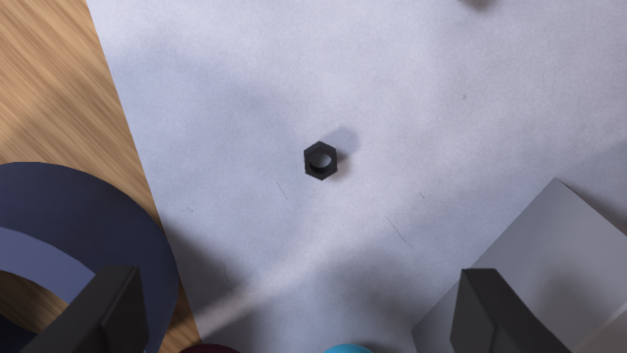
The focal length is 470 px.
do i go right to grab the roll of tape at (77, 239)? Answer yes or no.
No.
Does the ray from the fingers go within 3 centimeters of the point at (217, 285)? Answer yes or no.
No.
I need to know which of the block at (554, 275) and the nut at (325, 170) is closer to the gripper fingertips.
The nut.
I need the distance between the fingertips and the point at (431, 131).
9.6 centimeters.
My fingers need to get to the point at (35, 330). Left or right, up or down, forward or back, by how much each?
Left: 12.9 centimeters, down: 7.6 centimeters and forward: 7.9 centimeters.
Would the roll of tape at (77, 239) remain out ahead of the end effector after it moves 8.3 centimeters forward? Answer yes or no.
No.
